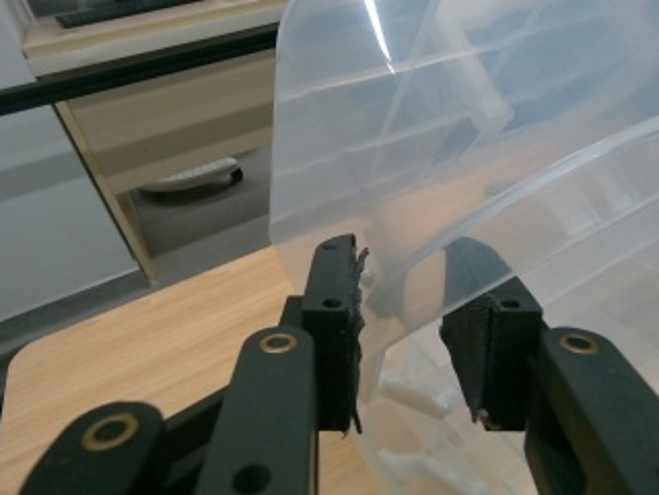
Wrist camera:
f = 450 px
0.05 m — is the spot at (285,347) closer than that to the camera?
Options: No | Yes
No
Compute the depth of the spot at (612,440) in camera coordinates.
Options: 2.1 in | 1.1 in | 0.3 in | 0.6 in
2.1 in
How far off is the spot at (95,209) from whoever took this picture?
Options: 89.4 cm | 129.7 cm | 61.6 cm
129.7 cm
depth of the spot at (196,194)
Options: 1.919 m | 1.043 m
1.919 m
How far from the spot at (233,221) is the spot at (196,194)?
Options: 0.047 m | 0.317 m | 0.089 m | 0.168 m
0.317 m
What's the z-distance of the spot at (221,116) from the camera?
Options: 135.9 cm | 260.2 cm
135.9 cm
